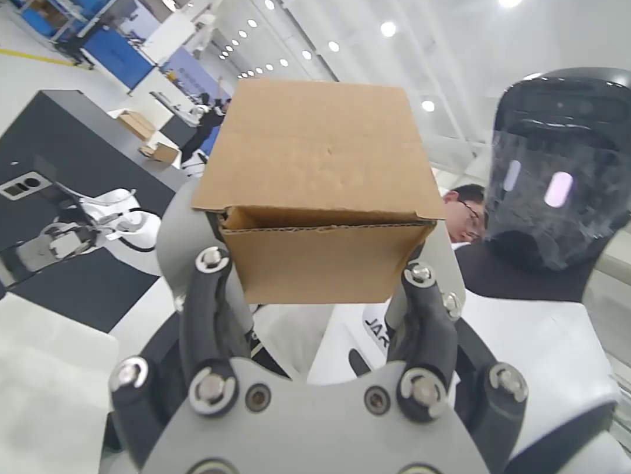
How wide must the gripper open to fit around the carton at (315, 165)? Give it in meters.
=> roughly 0.084 m
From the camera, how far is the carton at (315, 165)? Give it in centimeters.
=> roughly 10.2 cm
